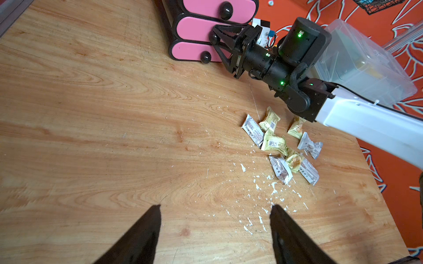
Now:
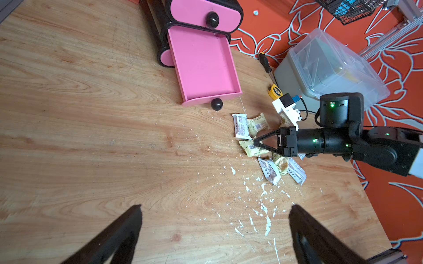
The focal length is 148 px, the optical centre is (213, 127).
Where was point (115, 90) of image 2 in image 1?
[127, 84]
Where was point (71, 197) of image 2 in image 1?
[85, 187]
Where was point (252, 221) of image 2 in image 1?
[261, 220]
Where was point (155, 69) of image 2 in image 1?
[166, 62]
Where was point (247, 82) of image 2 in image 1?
hidden
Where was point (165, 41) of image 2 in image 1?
[177, 33]
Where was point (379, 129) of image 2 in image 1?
moved
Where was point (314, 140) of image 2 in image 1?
moved
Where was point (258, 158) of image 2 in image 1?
[268, 156]
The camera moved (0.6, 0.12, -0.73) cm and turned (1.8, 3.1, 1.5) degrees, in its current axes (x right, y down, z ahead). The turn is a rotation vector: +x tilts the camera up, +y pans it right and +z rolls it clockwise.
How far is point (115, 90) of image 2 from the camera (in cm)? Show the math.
In image 1: (127, 84)
Lens distortion: small
With the camera's turn undone = (127, 84) rotated by (-1.8, -3.1, -1.5) degrees = (116, 90)
Disparity in x = 116 − 115 = 1 px, too small to triangulate
Depth ≈ 31.3 cm
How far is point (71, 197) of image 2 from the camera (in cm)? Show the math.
In image 1: (85, 187)
Lens distortion: small, but non-square pixels can throw off triangulation
Depth ≈ 21.5 cm
